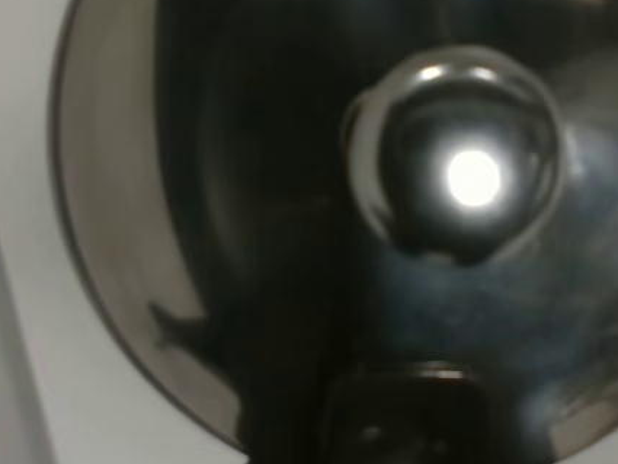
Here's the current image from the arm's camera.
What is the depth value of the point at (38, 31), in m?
approximately 0.332 meters
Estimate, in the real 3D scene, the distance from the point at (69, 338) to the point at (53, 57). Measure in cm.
approximately 11.3 centimeters
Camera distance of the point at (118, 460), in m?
approximately 0.368 meters
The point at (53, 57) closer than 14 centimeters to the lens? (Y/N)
N
